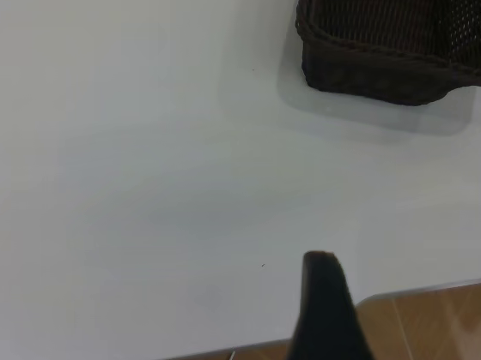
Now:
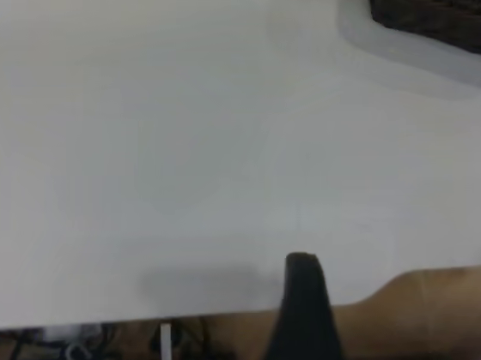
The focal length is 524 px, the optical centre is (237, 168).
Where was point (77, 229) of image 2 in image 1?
[43, 291]
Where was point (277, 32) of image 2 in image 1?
[227, 102]
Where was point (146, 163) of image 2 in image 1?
[111, 222]
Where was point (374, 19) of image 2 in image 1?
[309, 85]
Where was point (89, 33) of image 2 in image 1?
[58, 115]
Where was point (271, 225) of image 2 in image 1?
[236, 269]
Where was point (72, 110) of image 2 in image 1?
[41, 181]
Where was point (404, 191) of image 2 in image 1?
[357, 226]
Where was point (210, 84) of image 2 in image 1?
[169, 149]
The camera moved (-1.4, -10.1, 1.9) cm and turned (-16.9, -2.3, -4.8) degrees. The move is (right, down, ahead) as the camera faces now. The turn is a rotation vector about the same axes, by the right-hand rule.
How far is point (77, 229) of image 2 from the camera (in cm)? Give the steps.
Match in image 1: (43, 291)
Lens distortion: small
Without the rotation = (43, 291) rotated by (16.9, 2.3, 4.8) degrees = (67, 119)
Disparity in y = 119 - 229 = -110 px
Pixels from centre = 119 - 168 = -49 px
Depth = (focal length * move down - pixels from centre * move ahead) / disparity = (524 * (-10.1) - (-49) * 1.9) / (-110) = (-5292.4 - (-93.1)) / (-110) = -5199.3 / (-110) = 47.3 cm
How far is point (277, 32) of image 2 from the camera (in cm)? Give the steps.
Match in image 1: (227, 102)
Lens distortion: small
Without the rotation = (227, 102) rotated by (16.9, 2.3, 4.8) degrees = (261, -66)
Disparity in y = -66 - 32 = -98 px
Pixels from centre = -66 - 168 = -234 px
Depth = (focal length * move down - pixels from centre * move ahead) / disparity = (524 * (-10.1) - (-234) * 1.9) / (-98) = (-5292.4 - (-444.6)) / (-98) = -4847.8 / (-98) = 49.5 cm
